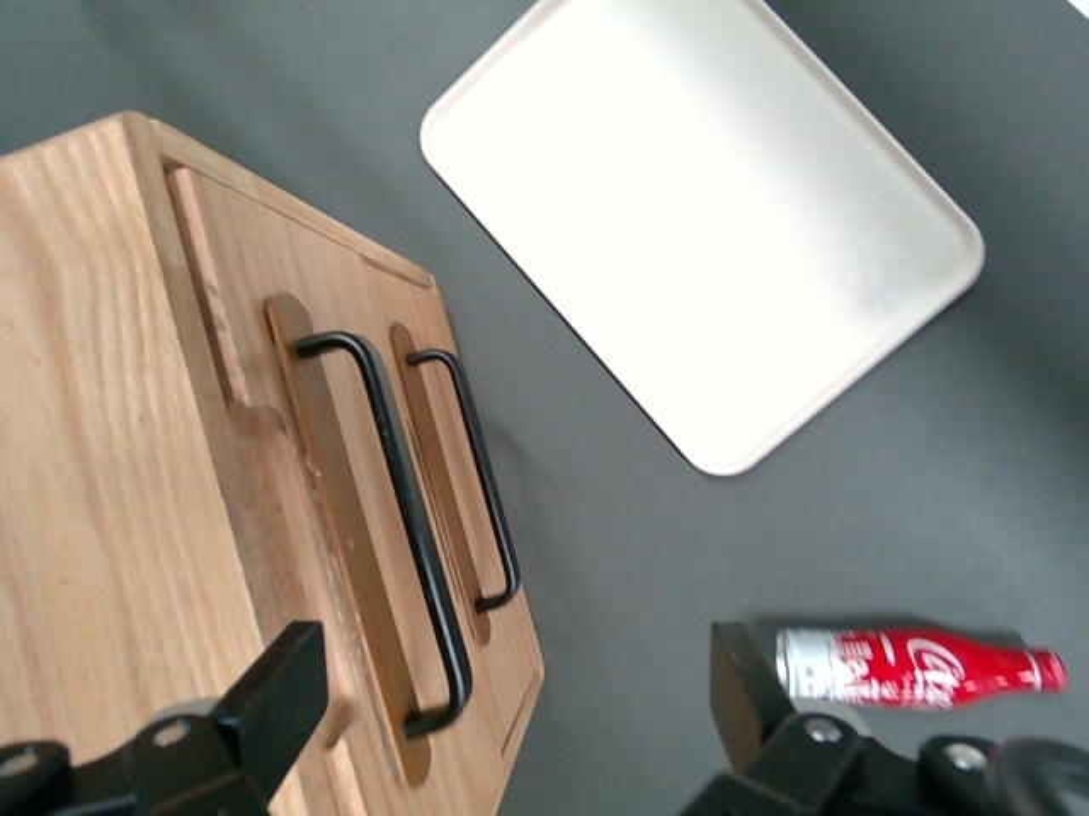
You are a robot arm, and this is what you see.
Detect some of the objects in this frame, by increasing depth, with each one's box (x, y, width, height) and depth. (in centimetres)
- wooden cabinet: [0, 114, 543, 702], 24.0 cm
- red bottle: [776, 629, 291, 80], 45.9 cm
- white tray: [422, 0, 562, 474], 51.0 cm

